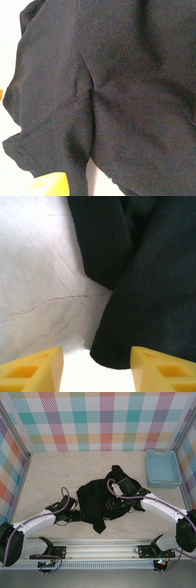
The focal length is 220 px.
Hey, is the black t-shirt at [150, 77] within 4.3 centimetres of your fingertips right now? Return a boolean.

False

